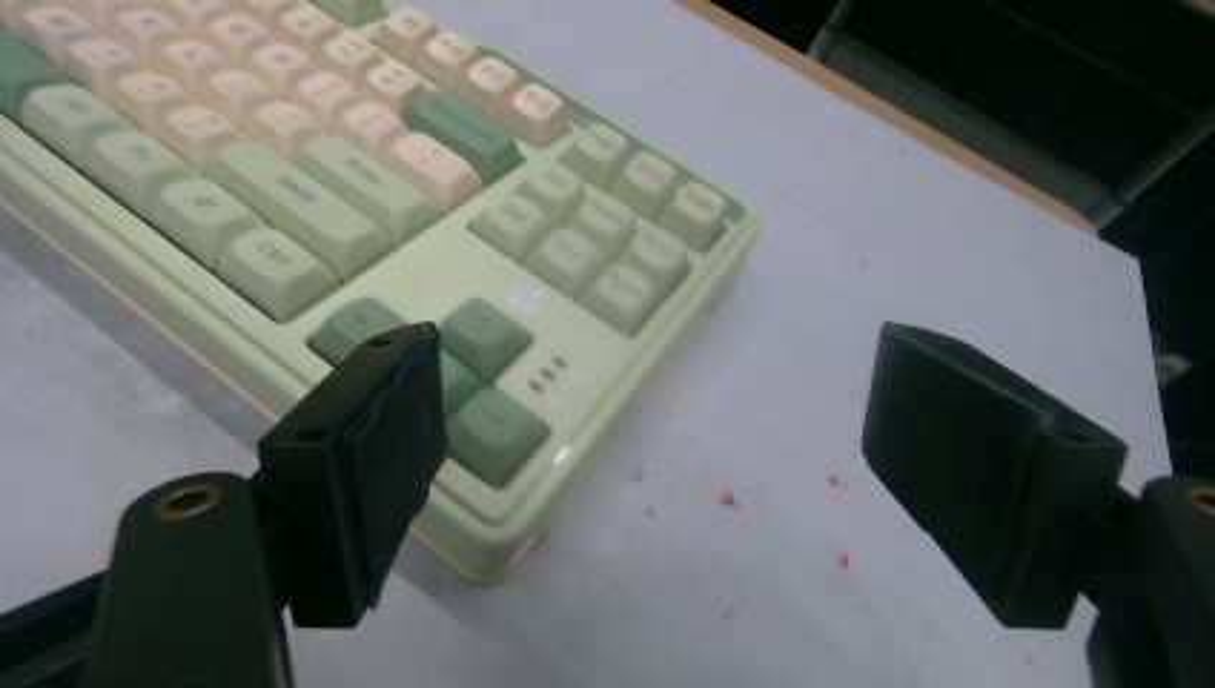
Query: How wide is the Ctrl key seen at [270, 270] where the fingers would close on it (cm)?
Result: 2.2 cm.
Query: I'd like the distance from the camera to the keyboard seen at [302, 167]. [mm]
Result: 173 mm.
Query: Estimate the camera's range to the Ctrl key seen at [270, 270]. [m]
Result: 0.144 m.
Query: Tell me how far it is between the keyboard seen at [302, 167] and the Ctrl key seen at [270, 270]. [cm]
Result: 4.3 cm.
